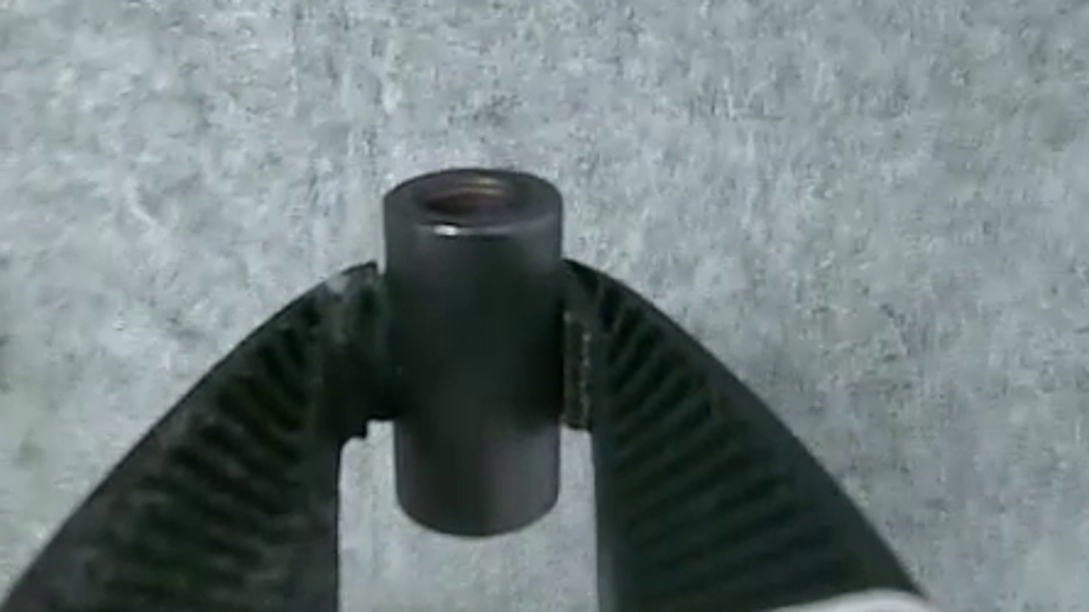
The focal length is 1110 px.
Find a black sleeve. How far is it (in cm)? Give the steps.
Position in the image: (471, 353)
Opposite edges: (475, 170), (475, 537)
Size in the image = 537 − 170 = 367 px
True size ≈ 4.4 cm
Distance = focal length × true size / size in the image = 1110 × 4.4 / 367 = 13.3 cm
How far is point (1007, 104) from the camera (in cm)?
23.3
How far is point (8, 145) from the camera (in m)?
0.210
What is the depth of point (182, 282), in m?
0.221
